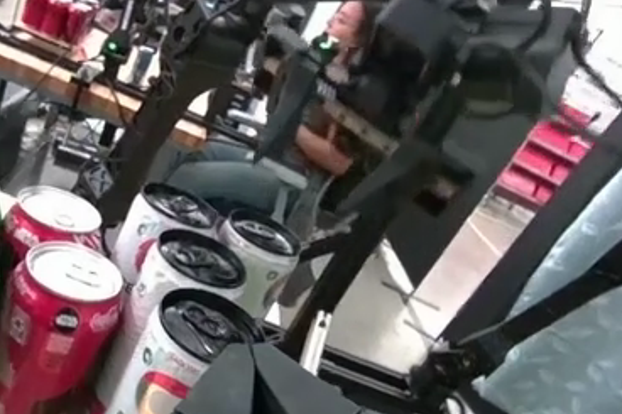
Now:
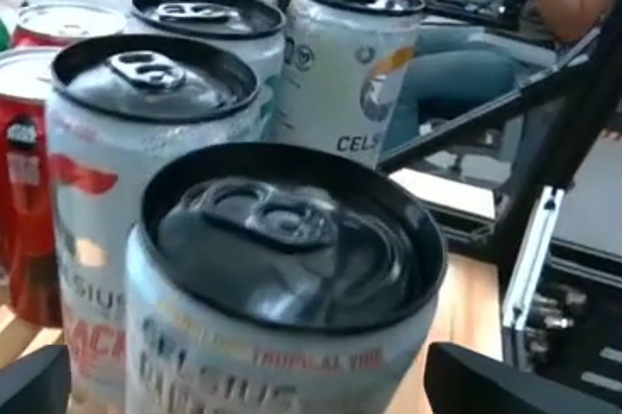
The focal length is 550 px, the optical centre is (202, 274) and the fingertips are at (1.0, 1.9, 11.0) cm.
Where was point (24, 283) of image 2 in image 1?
out of view
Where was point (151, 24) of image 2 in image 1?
[174, 266]
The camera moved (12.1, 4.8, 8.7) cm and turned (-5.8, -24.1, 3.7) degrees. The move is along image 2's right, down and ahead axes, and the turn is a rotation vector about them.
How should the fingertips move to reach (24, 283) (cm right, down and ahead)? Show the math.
In image 1: out of view, so can't triangulate
Depth ≈ 25.0 cm
Right of the camera = (x − centre x) × depth ÷ focal length = (24 − 202) × 25.0 ÷ 550 = -8.1 cm
Down from the camera = (y − centre y) × depth ÷ focal length = (283 − 274) × 25.0 ÷ 550 = 0.4 cm
From the fingertips = (right, down, depth) − fingertips = (-8.1, 0.4, 25.0) − (1.0, 1.9, 11.0) = (-9.1, -1.5, 14.0) cm
Between the fingers? no
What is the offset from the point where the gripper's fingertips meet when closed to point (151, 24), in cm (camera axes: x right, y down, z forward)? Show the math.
In image 1: (174, 266)
Lens distortion: small
Without the rotation = (174, 266) rotated by (5.8, 24.1, -3.7) degrees = (413, 201)
Shift in x = 413 − 151 = 262 px
Pixels from centre = 413 − 202 = 211 px
Depth = (focal length × move right − pixels from centre × move ahead) ÷ shift = (550 × 12.1 − 211 × 8.7) ÷ 262 = (6655 − 1835.7) ÷ 262 = 4819.3 ÷ 262 = 18.4 cm
Right of the camera = (x − centre x) × depth ÷ focal length = (151 − 202) × 18.4 ÷ 550 = -1.7 cm
Down from the camera = (y − centre y) × depth ÷ focal length = (24 − 274) × 18.4 ÷ 550 = -8.4 cm
From the fingertips = (right, down, depth) − fingertips = (-1.7, -8.4, 18.4) − (1.0, 1.9, 11.0) = (-2.7, -10.3, 7.4) cm
Between the fingers? no
